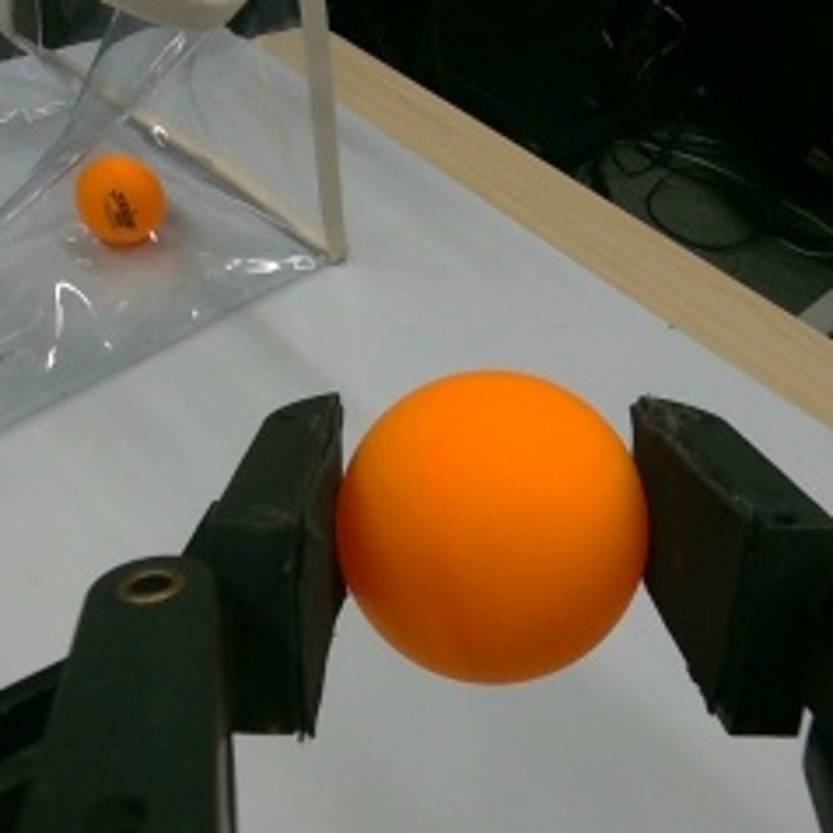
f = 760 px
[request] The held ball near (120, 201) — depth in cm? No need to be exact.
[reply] 34 centimeters
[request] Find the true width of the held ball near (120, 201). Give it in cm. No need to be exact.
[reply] 4 centimeters
